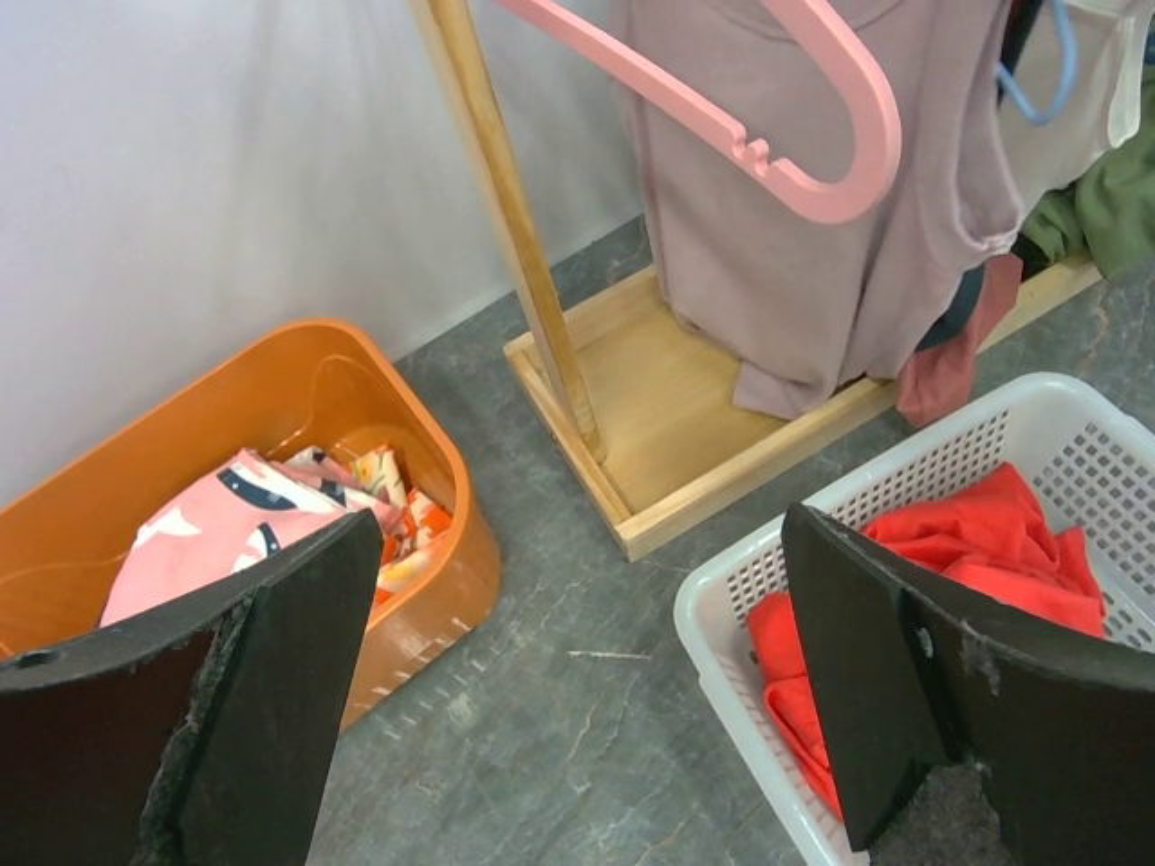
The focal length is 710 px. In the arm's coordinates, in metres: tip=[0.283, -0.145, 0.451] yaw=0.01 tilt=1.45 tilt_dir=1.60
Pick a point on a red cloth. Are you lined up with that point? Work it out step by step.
Red cloth: at (984, 536)
Spot straight below the gripper: (694, 777)
Error right in the picture ≈ 0.216 m
Error up in the picture ≈ 0.136 m
Picture right, in the arm's axes = (cos(yaw), sin(yaw)) = (cos(0.01), sin(0.01)) = (1.000, 0.010)
Picture up, in the arm's axes = (-sin(yaw), cos(yaw)) = (-0.010, 1.000)
Move = error right * picture right + error up * picture up = 0.216 * (1.000, 0.010) + 0.136 * (-0.010, 1.000) = (0.215, 0.138) m
Target = tip + move = (0.283, -0.145) + (0.215, 0.138) = (0.498, -0.007) m
Distance to move = sqrt(0.215^2 + 0.138^2) = 0.255 m
Lined up (within 0.02 m)? 0.255 >= 0.02, so no
